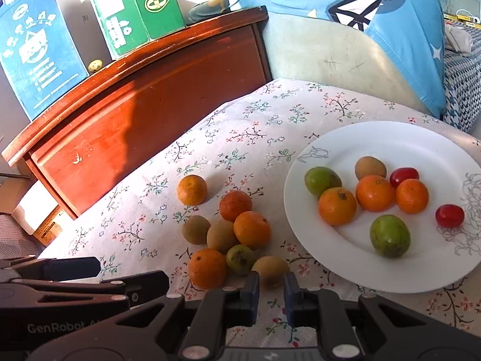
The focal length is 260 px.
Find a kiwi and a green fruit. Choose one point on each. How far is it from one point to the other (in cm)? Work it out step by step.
Kiwi: at (194, 229), depth ≈ 22.7 cm
Green fruit: at (390, 236), depth ≈ 16.5 cm
Offset across the image ≈ 15.3 cm
Depth offset = 22.7 − 16.5 = 6.2 cm
Distance = √(offset across the image² + depth offset²) = √(15.3² + 6.2²) = 16.5 cm
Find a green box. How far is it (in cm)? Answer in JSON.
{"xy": [156, 17], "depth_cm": 25.0}
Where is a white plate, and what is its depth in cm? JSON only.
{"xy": [440, 257], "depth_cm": 16.1}
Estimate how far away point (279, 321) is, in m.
0.174
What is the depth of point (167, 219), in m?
0.274
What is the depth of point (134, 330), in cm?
6.0
